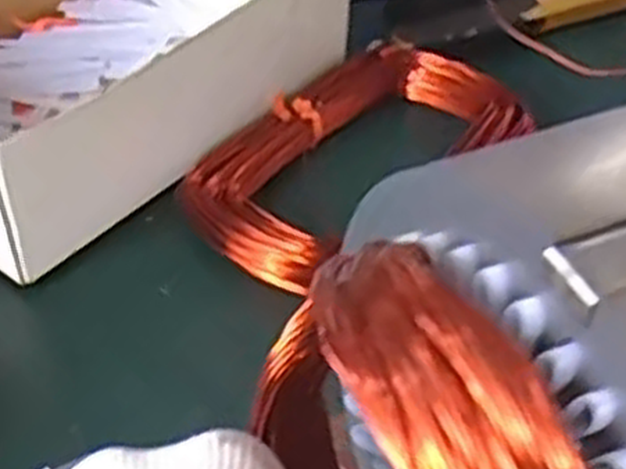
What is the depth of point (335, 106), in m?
0.47
